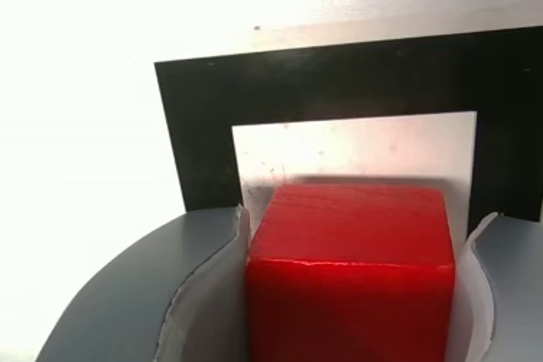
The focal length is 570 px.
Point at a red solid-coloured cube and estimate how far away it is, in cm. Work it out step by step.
Position in the image: (351, 266)
Edge pixels: (246, 294), (449, 306)
Span in pixels = √((449 − 246)² + (306 − 294)²) = 203 px
Real span ≈ 4.0 cm
Distance = focal length × real span ÷ span in pixels = 570 × 4.0 ÷ 203 = 11.2 cm
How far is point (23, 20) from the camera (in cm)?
14.7
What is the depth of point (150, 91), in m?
0.150
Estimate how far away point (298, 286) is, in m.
0.114
